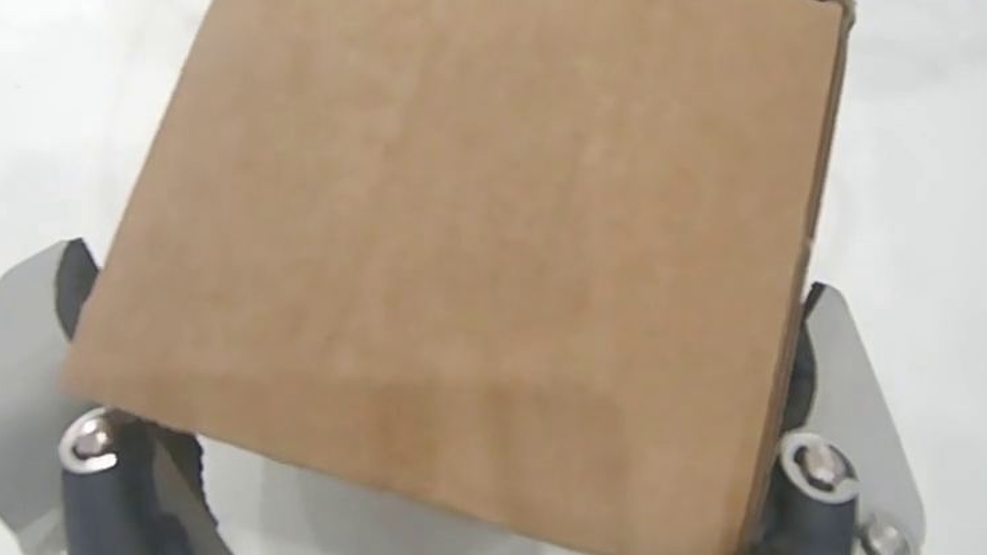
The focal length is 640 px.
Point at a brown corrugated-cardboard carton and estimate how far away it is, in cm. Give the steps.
Pixel: (471, 213)
Opposite edges: (193, 46), (811, 232)
Span in the image = √((811 - 193)² + (232 - 46)²) = 645 px
Real span ≈ 8.0 cm
Depth = focal length · real span / span in the image = 640 · 8.0 / 645 = 7.9 cm
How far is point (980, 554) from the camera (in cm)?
16.1
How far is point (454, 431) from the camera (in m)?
0.073
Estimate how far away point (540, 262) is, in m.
0.076
